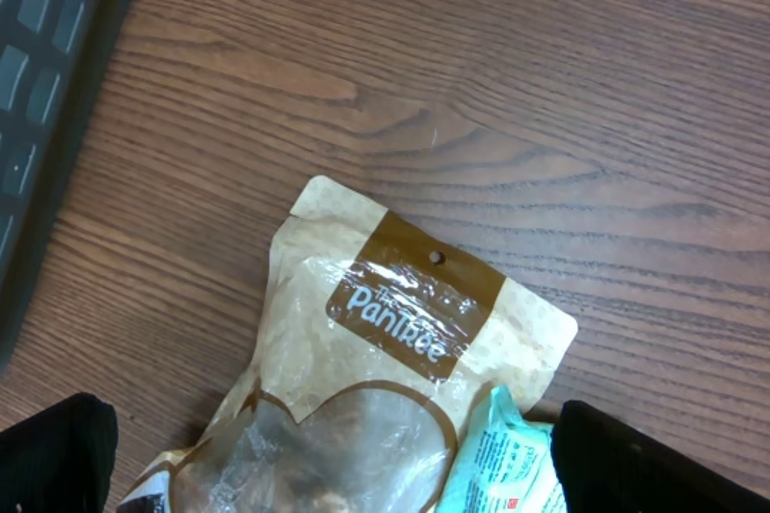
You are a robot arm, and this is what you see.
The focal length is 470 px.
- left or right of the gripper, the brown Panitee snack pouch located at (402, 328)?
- Right
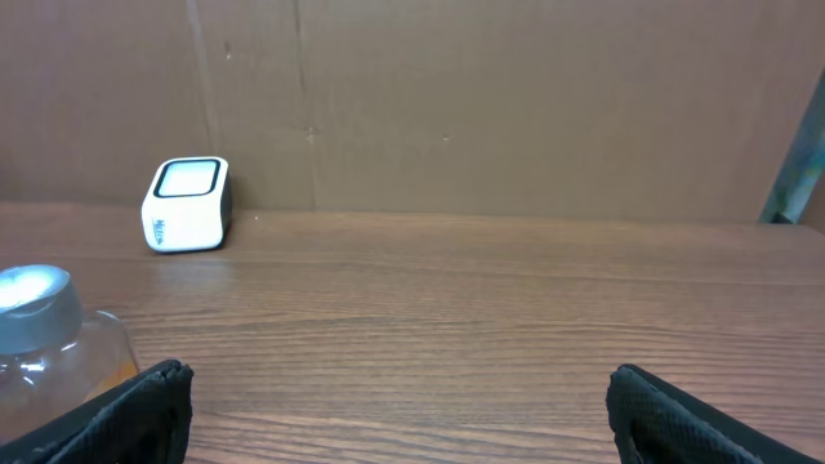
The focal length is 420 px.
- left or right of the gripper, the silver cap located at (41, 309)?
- Left
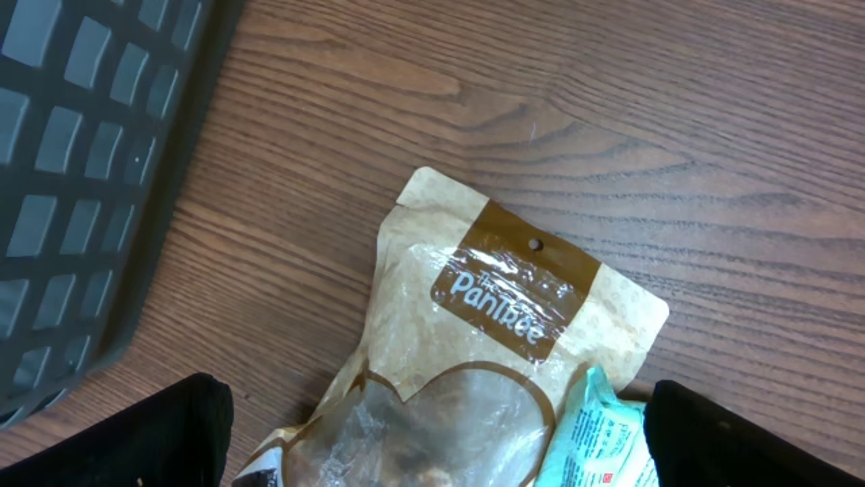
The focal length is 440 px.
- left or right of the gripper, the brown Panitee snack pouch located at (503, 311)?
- Right
